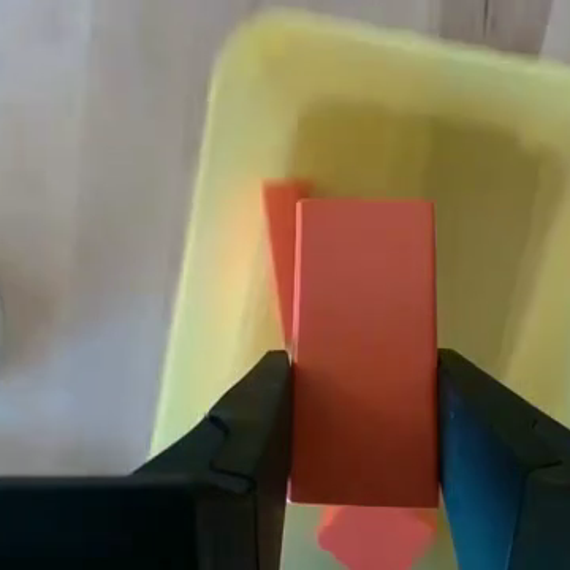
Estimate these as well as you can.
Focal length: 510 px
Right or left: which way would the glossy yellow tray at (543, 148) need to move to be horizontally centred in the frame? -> Left.
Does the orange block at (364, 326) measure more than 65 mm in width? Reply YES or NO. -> NO.
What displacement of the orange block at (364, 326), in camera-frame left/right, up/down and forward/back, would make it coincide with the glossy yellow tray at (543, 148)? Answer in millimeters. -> 77 mm right; 60 mm up; 95 mm forward.
